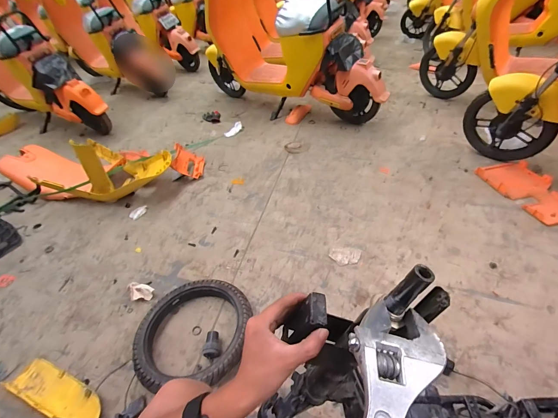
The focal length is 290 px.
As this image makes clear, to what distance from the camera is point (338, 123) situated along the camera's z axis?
1994 mm

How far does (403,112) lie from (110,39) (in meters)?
2.255

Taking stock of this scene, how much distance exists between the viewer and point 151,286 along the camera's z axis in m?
1.078

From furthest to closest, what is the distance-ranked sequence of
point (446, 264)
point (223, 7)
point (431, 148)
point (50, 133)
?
point (50, 133) > point (223, 7) > point (431, 148) > point (446, 264)

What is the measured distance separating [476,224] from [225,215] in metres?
1.080

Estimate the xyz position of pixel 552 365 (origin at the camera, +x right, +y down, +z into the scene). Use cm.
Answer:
(74.7, 42.7, 76.8)

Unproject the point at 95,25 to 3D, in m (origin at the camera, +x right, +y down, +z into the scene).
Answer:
(-1.364, -1.360, 2.241)

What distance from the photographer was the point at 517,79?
121.1cm

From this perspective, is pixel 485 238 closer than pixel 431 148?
Yes

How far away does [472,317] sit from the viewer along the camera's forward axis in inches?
35.23

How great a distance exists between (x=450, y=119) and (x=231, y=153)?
1391mm

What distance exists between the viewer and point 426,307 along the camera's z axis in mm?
338

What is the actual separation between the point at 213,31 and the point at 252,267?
5.300 feet

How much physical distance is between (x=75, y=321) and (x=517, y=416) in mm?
1282

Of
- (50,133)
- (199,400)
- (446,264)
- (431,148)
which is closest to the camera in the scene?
(199,400)

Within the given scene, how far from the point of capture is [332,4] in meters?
1.490

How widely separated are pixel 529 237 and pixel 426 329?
1096mm

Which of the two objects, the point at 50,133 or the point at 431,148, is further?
the point at 50,133

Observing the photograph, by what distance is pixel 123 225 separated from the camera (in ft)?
4.444

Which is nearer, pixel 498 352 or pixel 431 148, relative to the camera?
pixel 498 352

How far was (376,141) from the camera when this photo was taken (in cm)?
174.6

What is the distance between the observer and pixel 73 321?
1.000m

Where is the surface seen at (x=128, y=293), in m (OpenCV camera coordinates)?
(-0.537, 0.305, 1.061)
